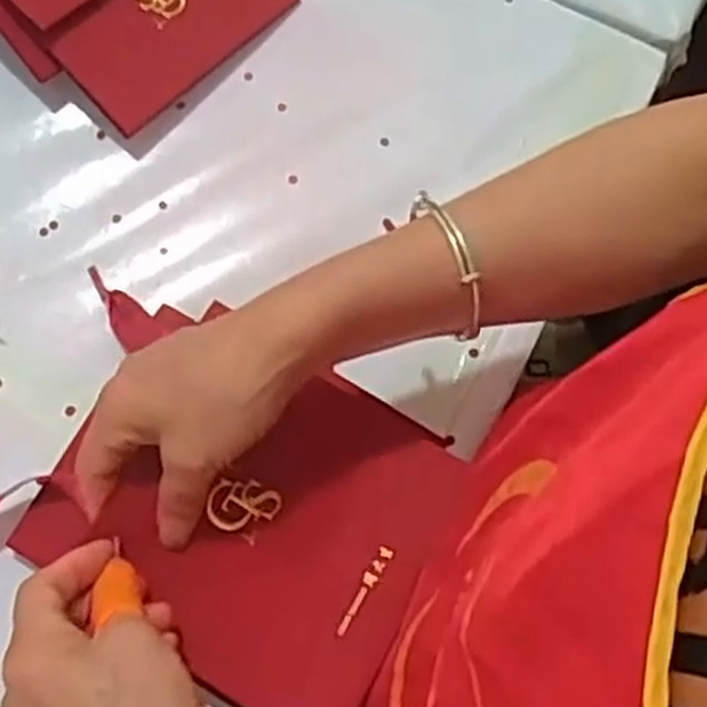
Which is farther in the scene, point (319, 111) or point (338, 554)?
point (319, 111)

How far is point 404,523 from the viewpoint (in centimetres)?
41.5

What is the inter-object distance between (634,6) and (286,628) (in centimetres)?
40.3

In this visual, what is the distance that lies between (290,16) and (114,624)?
1.168ft

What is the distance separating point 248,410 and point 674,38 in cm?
35.9

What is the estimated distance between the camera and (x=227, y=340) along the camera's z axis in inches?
13.67

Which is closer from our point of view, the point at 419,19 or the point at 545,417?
the point at 545,417

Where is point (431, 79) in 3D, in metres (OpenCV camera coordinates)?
(0.045, -0.161, 0.526)

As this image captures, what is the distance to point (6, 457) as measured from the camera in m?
0.447

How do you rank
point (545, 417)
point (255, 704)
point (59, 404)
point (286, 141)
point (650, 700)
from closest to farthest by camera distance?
1. point (650, 700)
2. point (545, 417)
3. point (255, 704)
4. point (59, 404)
5. point (286, 141)

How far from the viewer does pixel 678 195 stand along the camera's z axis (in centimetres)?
33.2

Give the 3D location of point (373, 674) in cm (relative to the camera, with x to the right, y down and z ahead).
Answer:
(0.8, 13.6, 40.3)

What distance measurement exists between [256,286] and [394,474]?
12.9cm

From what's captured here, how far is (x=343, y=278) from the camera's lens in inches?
13.69

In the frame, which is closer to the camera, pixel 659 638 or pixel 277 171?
pixel 659 638

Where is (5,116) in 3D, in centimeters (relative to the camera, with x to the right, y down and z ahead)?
(-19.9, -13.5, 49.2)

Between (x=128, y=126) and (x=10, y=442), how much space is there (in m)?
0.184

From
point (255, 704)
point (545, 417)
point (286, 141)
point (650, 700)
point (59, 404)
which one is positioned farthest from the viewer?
point (286, 141)

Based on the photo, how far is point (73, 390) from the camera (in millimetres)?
457

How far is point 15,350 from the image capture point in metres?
0.460

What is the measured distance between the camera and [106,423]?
368mm

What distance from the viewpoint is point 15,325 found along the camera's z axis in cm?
46.3

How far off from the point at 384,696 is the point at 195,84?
333 mm
